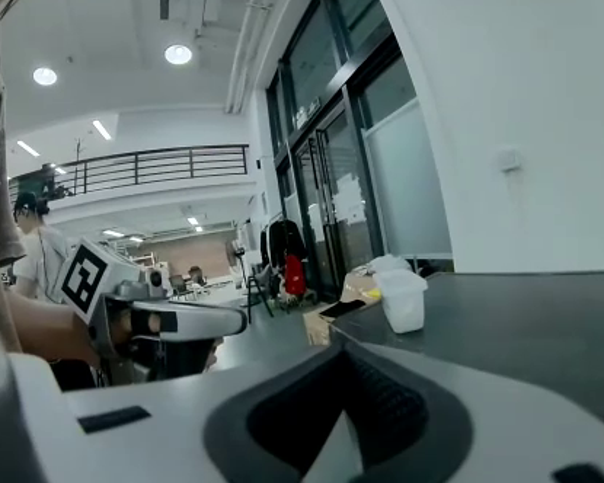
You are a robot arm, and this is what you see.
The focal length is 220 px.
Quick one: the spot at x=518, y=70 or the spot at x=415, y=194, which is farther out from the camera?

The more distant is the spot at x=415, y=194.

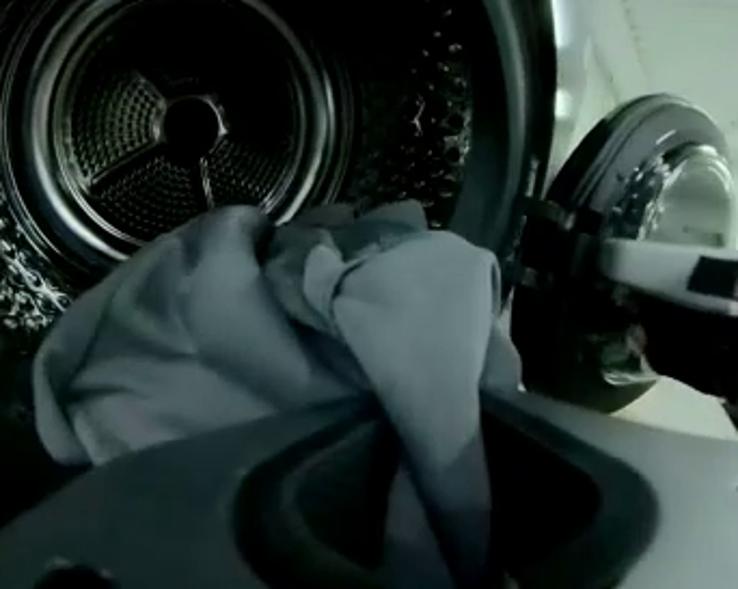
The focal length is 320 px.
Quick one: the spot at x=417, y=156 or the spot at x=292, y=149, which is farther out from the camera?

The more distant is the spot at x=292, y=149.

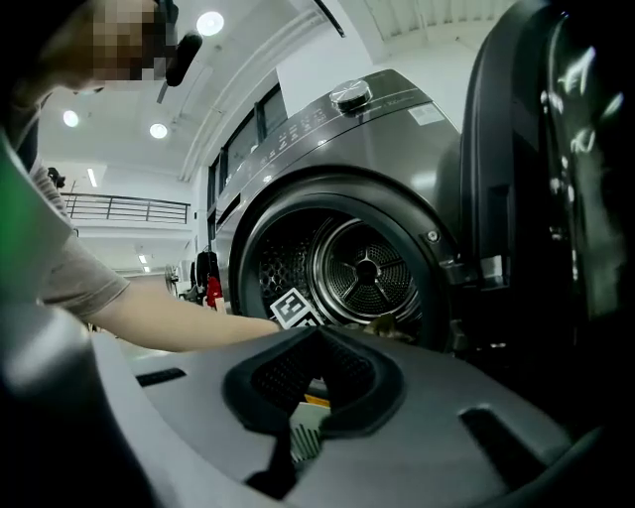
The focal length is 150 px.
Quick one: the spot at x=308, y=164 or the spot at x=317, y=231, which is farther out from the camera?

The more distant is the spot at x=317, y=231.

